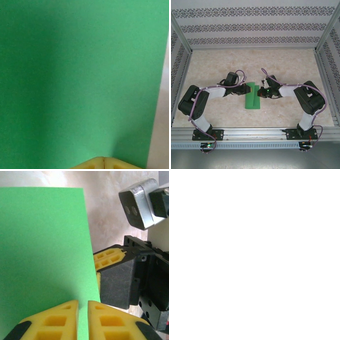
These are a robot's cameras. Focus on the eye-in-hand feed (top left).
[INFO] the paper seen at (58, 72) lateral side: left
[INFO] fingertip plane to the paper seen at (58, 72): 3.5 centimetres
